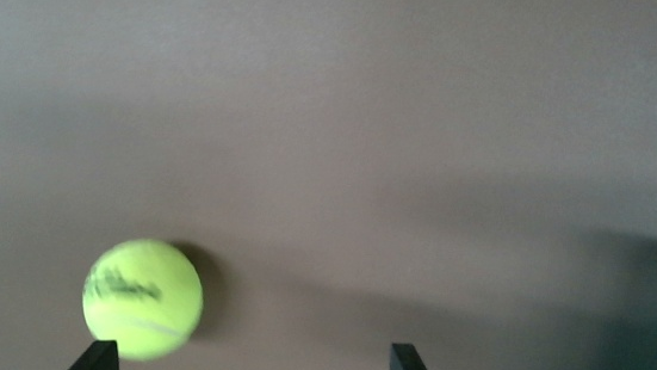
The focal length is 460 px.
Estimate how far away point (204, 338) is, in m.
0.307
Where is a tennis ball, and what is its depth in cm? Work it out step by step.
Pixel: (141, 294)
Edge pixels: (88, 326), (196, 272)
Span in the image = √((196 - 88)² + (326 - 272)²) = 121 px
Real span ≈ 6.3 cm
Depth = focal length × real span / span in the image = 460 × 6.3 / 121 = 24.0 cm
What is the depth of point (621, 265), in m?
0.243
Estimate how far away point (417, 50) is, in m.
0.248
